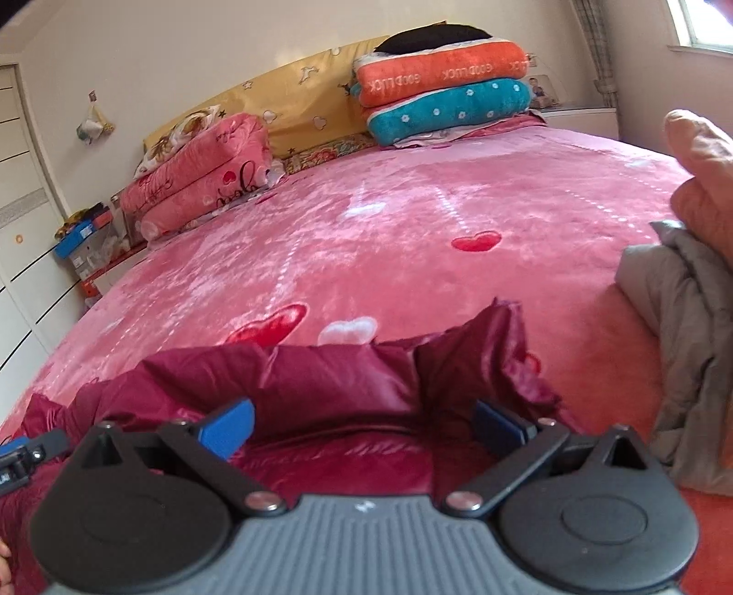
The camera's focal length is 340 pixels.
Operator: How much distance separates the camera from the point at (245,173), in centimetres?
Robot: 109.5
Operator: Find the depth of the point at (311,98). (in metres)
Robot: 1.327
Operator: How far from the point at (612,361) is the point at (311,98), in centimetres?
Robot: 162.9
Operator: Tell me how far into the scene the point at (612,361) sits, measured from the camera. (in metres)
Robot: 0.171
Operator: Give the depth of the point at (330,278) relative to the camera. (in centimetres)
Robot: 37.9
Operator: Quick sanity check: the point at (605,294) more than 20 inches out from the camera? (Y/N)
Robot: N
